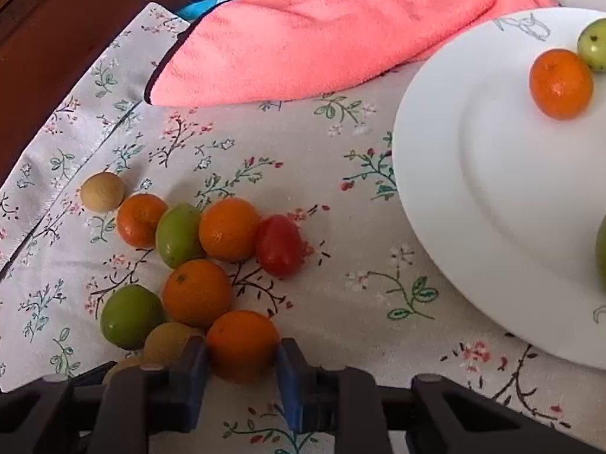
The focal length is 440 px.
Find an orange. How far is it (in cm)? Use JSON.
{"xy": [243, 338], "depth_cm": 14.0}
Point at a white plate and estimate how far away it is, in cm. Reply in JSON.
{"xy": [506, 192], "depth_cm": 16.0}
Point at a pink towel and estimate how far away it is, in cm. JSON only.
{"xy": [259, 47], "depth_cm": 27.6}
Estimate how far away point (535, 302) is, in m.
0.126
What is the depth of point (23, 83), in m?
0.353
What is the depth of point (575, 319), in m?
0.116
